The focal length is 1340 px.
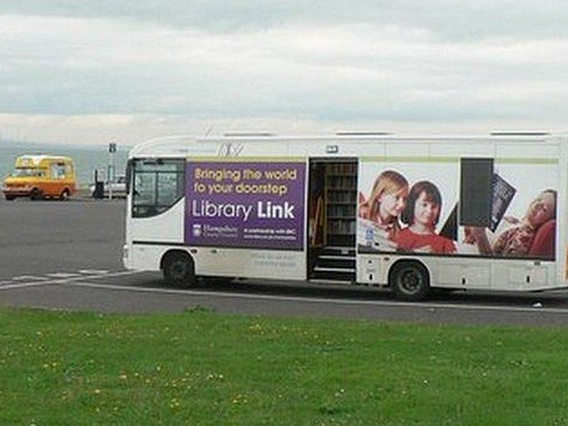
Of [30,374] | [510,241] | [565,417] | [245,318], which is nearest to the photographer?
[565,417]

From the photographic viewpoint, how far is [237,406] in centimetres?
995

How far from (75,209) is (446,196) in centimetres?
3768

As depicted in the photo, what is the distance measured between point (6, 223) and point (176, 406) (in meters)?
36.1

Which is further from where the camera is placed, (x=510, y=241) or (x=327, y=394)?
(x=510, y=241)

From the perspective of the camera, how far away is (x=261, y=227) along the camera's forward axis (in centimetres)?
2442

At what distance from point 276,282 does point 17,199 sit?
4320cm

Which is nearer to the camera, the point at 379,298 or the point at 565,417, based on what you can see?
the point at 565,417

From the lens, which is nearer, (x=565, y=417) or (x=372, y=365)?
(x=565, y=417)

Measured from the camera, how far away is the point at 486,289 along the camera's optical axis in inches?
907

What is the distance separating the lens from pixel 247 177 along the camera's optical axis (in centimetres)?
2459

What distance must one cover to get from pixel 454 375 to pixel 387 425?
7.91ft

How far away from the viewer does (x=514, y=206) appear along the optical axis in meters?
22.2

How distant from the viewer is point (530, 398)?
33.1 ft

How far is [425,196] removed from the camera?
2286cm

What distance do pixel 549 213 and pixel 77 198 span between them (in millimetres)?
54356

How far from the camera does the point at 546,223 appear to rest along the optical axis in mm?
22036

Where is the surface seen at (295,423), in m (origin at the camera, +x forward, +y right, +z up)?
(9.21, 0.08, -1.44)

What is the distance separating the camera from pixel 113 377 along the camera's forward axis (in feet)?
38.4

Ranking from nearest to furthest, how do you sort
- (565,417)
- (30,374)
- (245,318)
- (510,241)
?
(565,417) < (30,374) < (245,318) < (510,241)

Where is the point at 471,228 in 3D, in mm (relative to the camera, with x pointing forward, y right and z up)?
(22515, 3130, -259)

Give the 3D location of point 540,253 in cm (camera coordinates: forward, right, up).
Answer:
(2203, 419, -66)

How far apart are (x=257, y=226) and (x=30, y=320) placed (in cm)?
633
